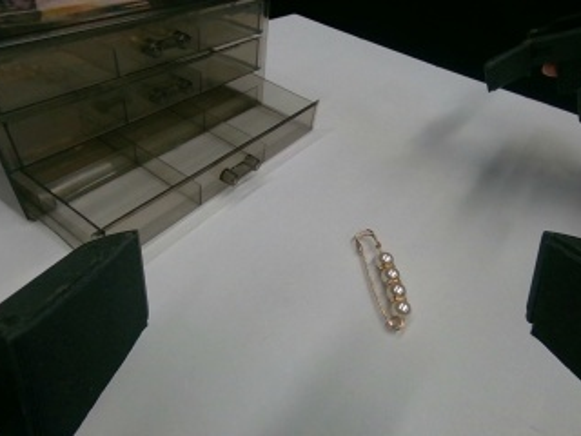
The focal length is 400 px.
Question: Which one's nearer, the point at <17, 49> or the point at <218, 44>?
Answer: Pretty sure it's the point at <17, 49>.

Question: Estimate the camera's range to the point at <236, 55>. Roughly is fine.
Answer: That's 33 cm.

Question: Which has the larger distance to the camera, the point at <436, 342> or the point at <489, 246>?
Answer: It's the point at <489, 246>.

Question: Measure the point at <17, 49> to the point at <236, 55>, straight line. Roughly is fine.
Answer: They're about 17 cm apart.

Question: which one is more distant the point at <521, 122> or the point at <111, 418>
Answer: The more distant is the point at <521, 122>.

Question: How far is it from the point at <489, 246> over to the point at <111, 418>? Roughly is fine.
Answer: Just about 26 cm.

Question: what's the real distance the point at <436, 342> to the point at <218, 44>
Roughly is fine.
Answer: roughly 27 cm

